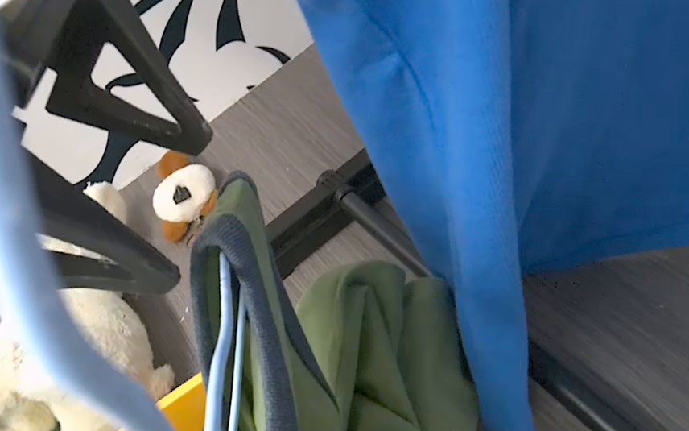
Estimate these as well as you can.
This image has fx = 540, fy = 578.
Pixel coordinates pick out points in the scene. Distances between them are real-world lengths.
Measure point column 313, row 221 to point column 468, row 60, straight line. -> 31.4 centimetres
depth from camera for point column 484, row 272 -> 27.4 centimetres
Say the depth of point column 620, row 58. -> 28.5 centimetres
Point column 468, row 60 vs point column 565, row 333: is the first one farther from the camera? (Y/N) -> N
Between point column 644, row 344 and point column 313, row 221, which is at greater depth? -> point column 313, row 221
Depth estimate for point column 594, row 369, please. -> 42.1 centimetres
